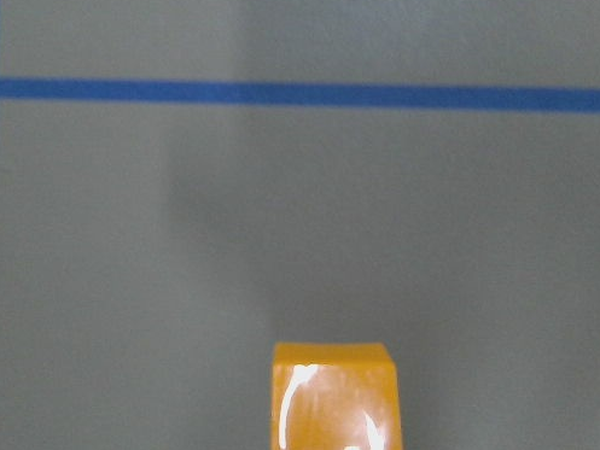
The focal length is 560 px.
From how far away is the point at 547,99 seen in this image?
23.6 centimetres

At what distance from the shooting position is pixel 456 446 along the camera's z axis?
241mm

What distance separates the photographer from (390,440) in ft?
0.45

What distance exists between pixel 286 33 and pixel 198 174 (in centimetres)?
7.4

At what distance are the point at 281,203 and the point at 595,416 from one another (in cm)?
16.0

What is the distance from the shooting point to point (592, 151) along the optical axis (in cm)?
23.4

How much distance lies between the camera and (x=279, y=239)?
248 mm

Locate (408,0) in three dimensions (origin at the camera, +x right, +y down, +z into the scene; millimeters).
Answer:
(47, -96, 240)

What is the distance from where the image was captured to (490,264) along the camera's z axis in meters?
0.24

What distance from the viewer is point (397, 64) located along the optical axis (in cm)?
24.1

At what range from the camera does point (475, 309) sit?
240mm

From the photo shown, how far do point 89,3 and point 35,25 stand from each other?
0.093 ft

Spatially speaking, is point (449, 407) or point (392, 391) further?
point (449, 407)

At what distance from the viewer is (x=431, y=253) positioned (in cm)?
24.2

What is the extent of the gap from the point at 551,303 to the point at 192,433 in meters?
0.17

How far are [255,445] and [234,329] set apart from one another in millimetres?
53

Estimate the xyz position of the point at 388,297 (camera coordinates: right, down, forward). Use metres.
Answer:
(0.038, 0.031, 0.244)

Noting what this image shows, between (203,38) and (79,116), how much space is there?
0.224 ft

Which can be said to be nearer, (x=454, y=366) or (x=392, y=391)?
(x=392, y=391)

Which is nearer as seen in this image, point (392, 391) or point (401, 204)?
point (392, 391)

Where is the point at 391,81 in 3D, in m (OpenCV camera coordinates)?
(0.040, -0.062, 0.242)
